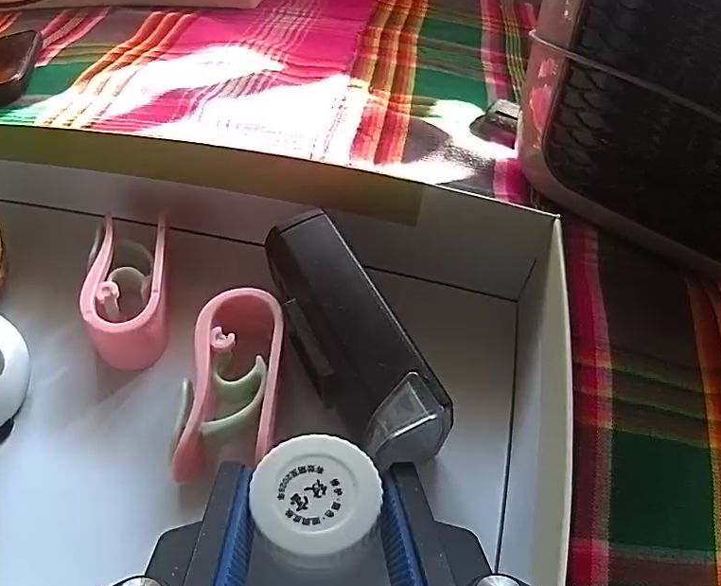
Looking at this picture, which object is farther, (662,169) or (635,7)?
(662,169)

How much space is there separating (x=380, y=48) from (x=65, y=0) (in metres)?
0.22

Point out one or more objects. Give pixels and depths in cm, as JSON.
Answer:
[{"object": "small grey heater", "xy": [694, 79], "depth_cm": 15.0}, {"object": "white-capped bottle", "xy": [316, 500], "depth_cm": 10.7}]

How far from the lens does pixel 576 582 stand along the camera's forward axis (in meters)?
0.12

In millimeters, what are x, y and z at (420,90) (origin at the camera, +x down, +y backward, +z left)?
(-96, -265, -29)

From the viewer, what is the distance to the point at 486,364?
15.8 centimetres

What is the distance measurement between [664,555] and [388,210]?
0.12 metres

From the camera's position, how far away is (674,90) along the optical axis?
0.510 ft

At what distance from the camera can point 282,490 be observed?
0.11 m

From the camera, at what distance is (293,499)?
0.11m

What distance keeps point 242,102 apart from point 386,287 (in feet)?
0.39

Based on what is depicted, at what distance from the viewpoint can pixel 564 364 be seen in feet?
0.39

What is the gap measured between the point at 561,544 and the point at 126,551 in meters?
0.09

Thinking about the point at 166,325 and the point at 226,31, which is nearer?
the point at 166,325

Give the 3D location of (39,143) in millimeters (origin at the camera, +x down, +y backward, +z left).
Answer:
(-50, -162, 101)

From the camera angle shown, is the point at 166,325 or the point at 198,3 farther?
the point at 198,3

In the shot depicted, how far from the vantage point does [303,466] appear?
11.2cm

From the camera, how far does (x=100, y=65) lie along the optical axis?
0.840 feet
